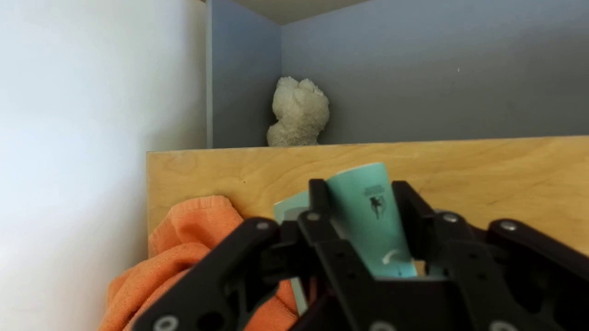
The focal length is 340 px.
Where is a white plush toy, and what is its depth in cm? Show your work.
Position in the image: (301, 102)
Edge pixels: (273, 110), (328, 119)
Size in the image = sqrt((328 - 273)**2 + (119 - 110)**2) = 56 px
Physical size ~ 8.7 cm
Depth = focal length * physical size / size in the image = 340 * 8.7 / 56 = 52.8 cm
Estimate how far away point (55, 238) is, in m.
0.403
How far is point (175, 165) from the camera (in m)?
0.401
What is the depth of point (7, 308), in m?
0.370
